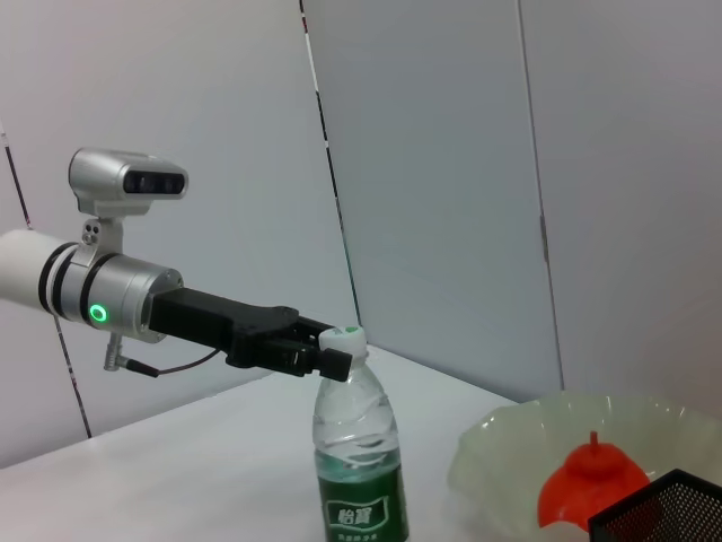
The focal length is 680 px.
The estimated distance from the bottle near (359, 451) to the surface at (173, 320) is 160 mm.
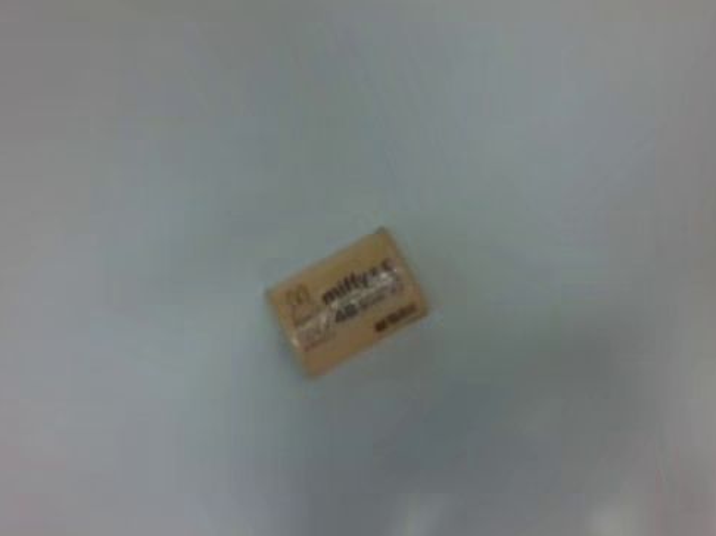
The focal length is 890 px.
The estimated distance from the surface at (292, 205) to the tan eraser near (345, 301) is 29 mm.
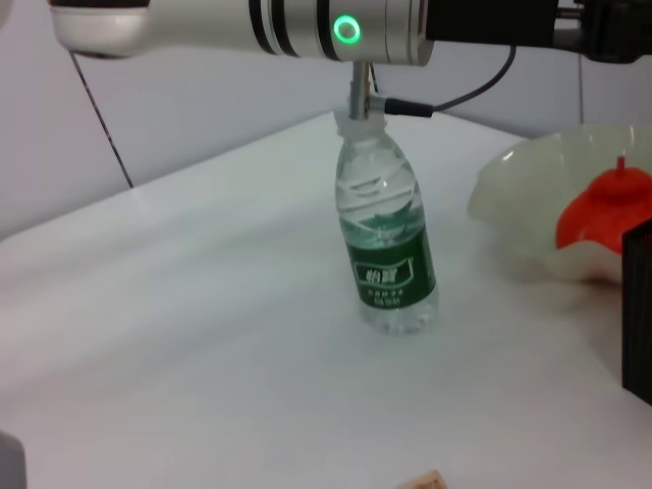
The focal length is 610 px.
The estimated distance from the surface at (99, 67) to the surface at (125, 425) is 534 mm.
